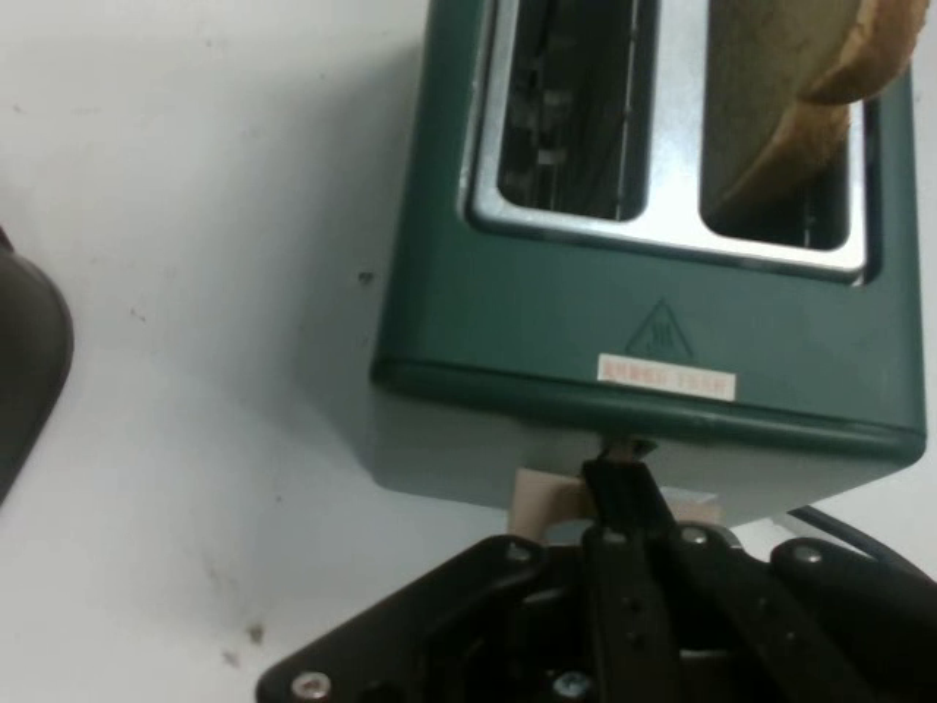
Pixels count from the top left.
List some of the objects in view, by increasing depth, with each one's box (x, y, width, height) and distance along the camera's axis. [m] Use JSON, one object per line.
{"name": "green toaster", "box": [372, 0, 553, 521], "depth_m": 0.198}
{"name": "bread slice", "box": [701, 0, 227, 226], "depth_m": 0.215}

